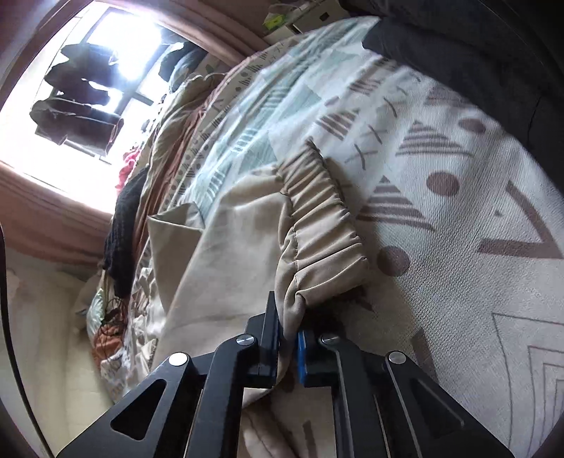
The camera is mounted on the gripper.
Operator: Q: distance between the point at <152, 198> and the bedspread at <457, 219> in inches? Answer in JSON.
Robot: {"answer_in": 32}
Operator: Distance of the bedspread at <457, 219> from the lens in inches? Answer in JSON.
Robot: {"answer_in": 3}
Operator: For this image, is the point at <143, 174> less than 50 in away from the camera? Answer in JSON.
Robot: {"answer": true}
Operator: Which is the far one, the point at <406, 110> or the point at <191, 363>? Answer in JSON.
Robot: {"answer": "point at <406, 110>"}
